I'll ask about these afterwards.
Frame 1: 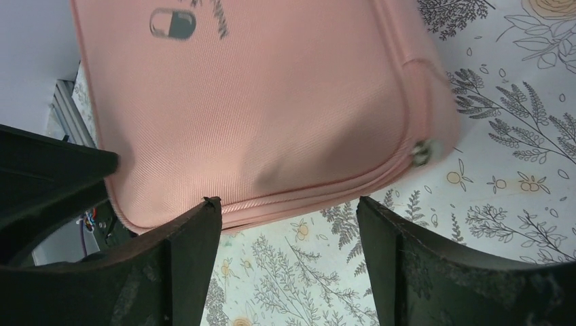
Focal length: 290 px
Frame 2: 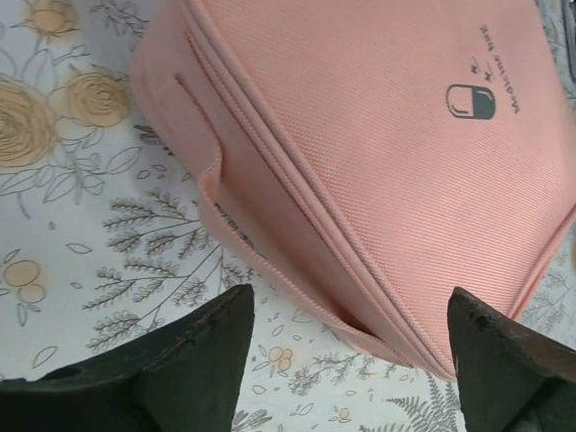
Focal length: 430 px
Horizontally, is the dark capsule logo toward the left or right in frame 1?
left

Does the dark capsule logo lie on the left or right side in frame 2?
right

